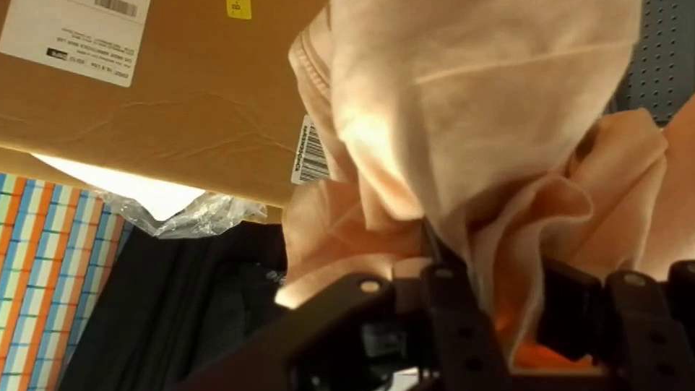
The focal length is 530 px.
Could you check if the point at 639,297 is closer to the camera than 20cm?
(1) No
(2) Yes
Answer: 2
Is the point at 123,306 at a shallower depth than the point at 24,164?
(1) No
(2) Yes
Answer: 1
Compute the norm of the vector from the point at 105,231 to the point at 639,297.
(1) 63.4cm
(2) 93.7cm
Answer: 2
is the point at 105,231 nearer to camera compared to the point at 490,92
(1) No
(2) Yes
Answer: 1
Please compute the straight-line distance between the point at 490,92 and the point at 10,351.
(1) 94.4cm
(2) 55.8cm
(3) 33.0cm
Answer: 1
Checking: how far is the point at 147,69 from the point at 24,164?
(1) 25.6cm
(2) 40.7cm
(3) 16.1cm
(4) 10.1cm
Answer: 1
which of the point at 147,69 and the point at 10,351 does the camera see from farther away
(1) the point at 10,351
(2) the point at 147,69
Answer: 1
